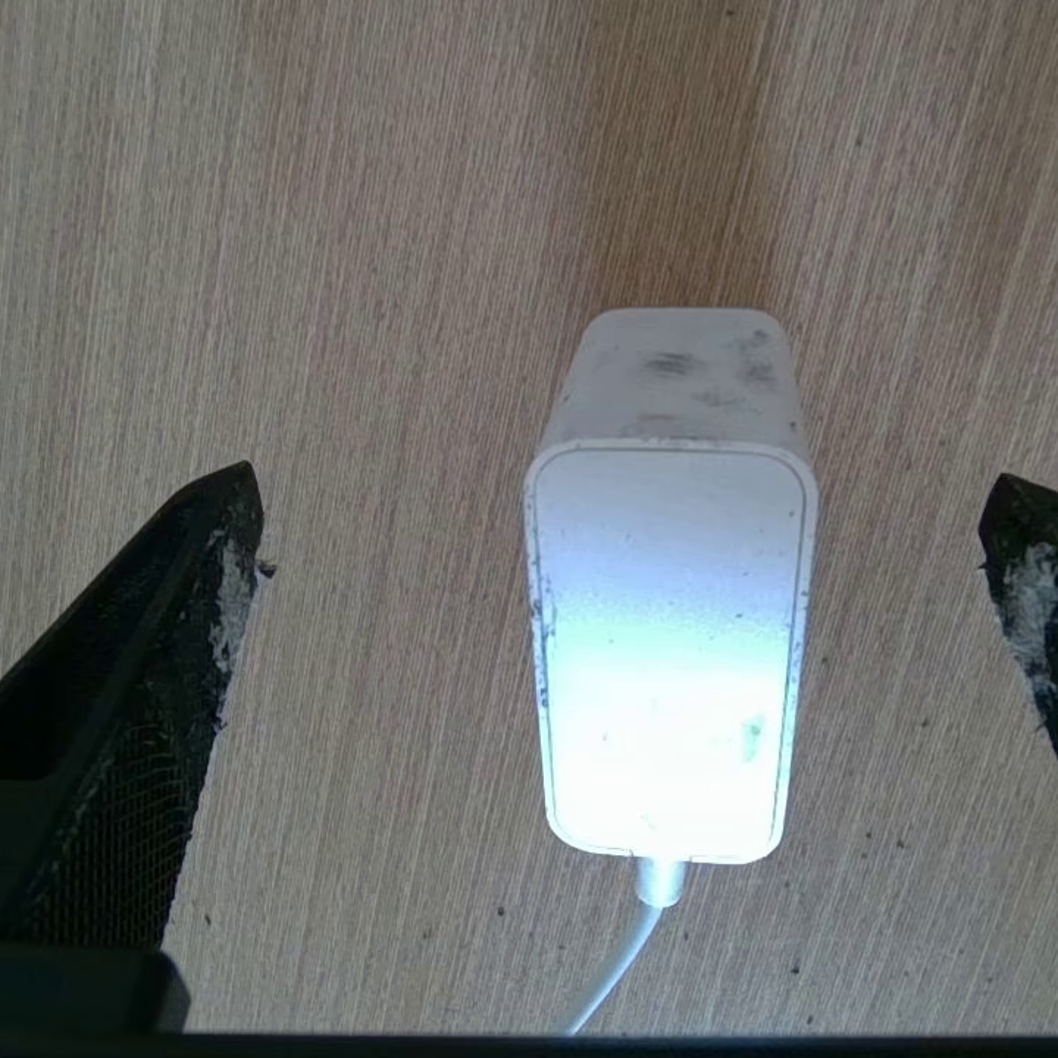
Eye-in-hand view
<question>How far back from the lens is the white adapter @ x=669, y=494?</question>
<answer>I'd estimate 94 millimetres.</answer>
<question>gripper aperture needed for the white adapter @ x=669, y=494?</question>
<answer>About 29 millimetres.</answer>
